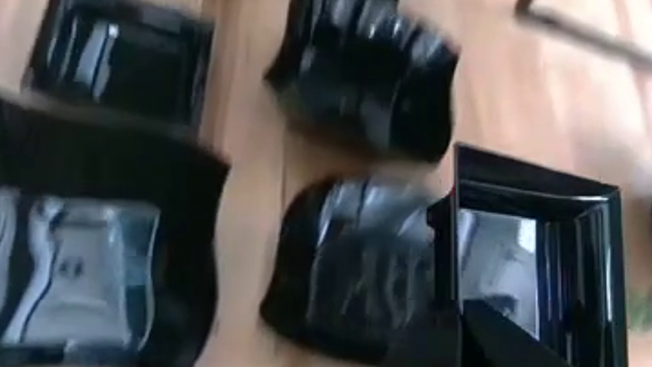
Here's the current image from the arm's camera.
depth at the point at (402, 224): 249 mm.
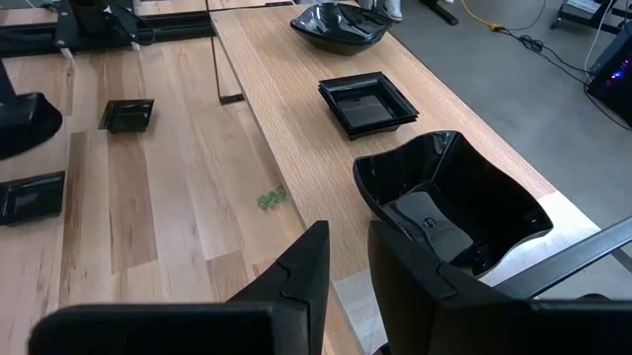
depth at the angular plate seen at (454, 201): 214 mm.
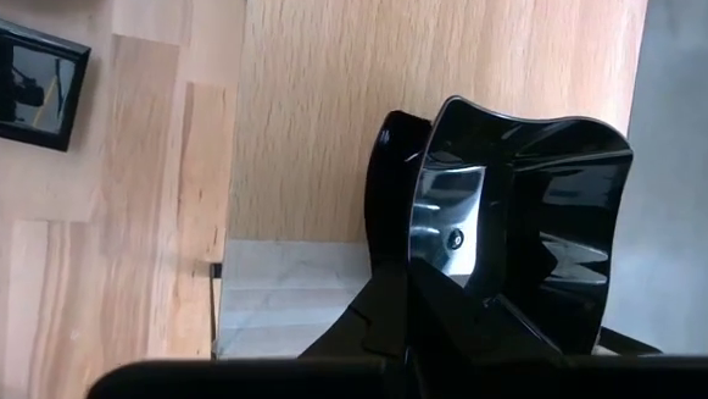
depth at the point at (139, 314): 269 mm.
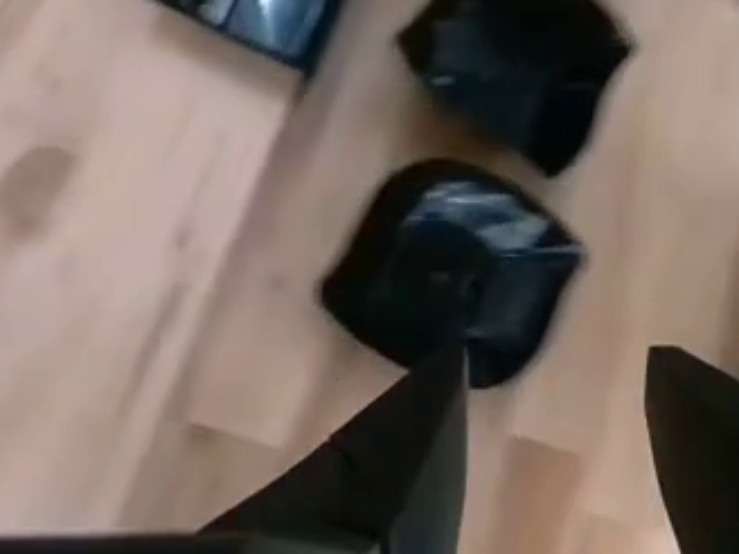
depth at the point at (595, 260): 321 mm.
